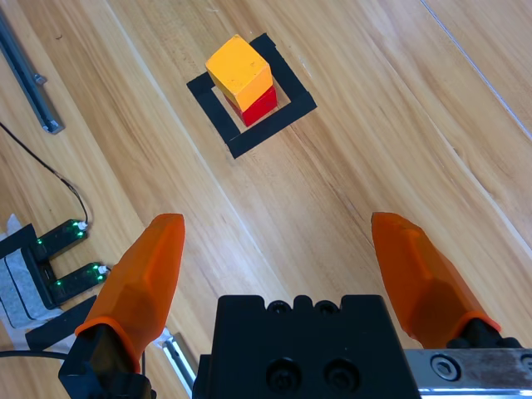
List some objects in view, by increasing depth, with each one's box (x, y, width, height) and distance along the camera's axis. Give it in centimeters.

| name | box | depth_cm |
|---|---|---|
| yellow cube | [206, 35, 67, 76] | 26.8 |
| red cube | [225, 86, 52, 40] | 31.9 |
| black electronic device | [0, 219, 107, 90] | 33.7 |
| black tape square | [187, 33, 130, 126] | 34.1 |
| metal rail | [0, 9, 64, 125] | 35.7 |

